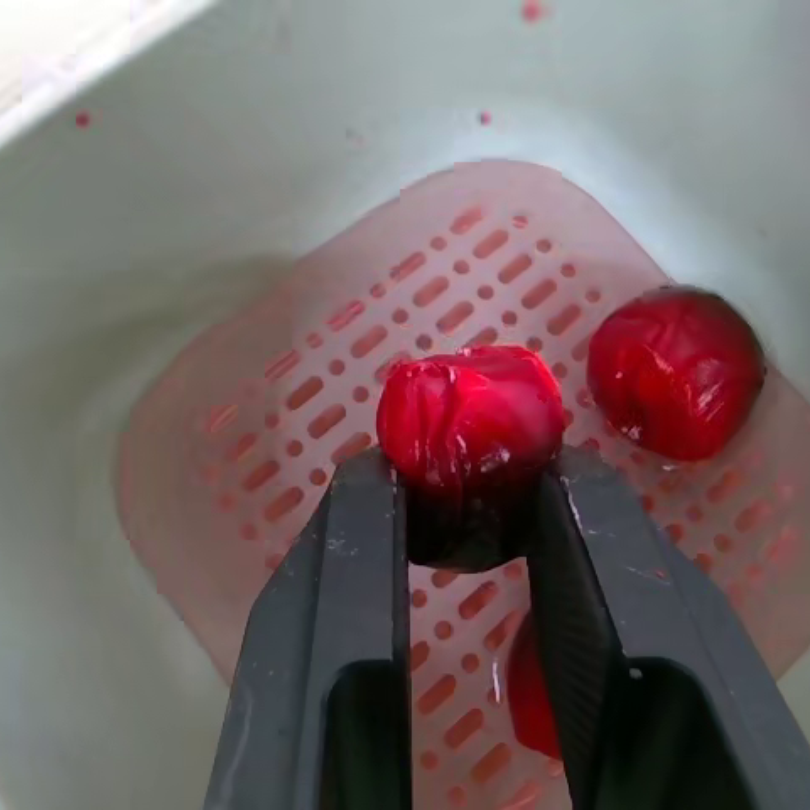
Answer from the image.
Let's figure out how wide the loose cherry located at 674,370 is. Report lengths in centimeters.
3.1 cm
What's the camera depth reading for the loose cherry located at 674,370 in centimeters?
11.7 cm
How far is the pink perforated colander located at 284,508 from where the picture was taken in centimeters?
13.0 cm
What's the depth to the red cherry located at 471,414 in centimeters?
7.7 cm
